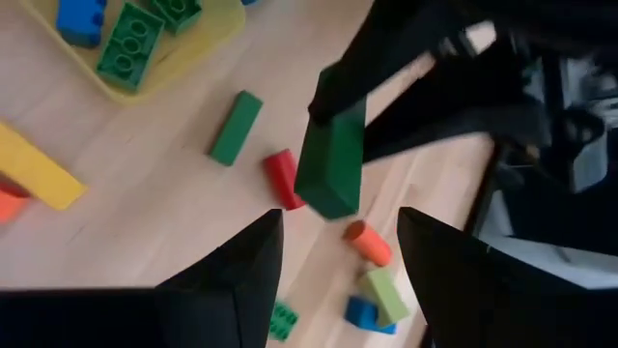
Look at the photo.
**Question:** Scanning the photo from the right edge inward, does the orange bar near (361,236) show up later than the green block near (247,104)?
**Answer:** No

**Question:** If the orange bar is pushed straight away from the yellow arched block near (26,165), which way does the orange bar slide in the image, left or right?
**Answer:** Right

**Question:** Turn the image upside down: which of the yellow arched block near (26,165) or the green block near (247,104) would now appear higher?
**Answer:** The yellow arched block

**Question:** Pulled directly away from the camera, would the orange bar lead the way ahead of the yellow arched block near (26,165)?
**Answer:** Yes

**Question:** A crop window starts centred on the image; to move it farther from the yellow arched block near (26,165), should it slide right or left?
**Answer:** Right

**Question:** Scanning the photo from top to bottom, do you reach the green block near (247,104) after the orange bar?
**Answer:** No

